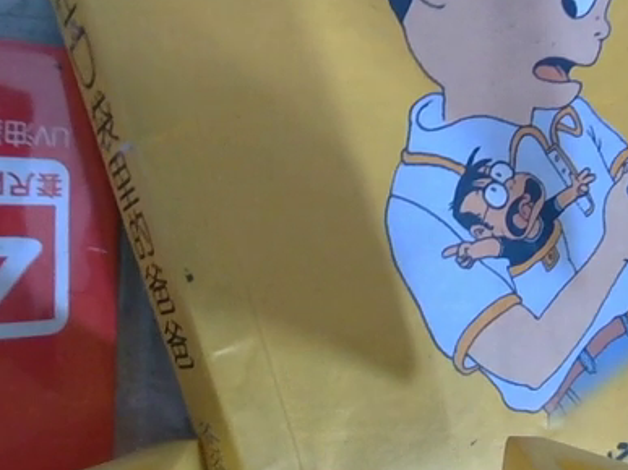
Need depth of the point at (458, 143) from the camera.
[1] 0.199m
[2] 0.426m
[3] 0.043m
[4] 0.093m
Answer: 4
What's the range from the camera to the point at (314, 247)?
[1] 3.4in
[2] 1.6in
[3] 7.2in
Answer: 1
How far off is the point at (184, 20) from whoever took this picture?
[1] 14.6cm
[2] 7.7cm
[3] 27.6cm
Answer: 2
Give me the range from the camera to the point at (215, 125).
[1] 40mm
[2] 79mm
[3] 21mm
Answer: 2
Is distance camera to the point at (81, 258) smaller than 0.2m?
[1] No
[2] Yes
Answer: 2
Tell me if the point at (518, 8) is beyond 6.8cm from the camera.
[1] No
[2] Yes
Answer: 2
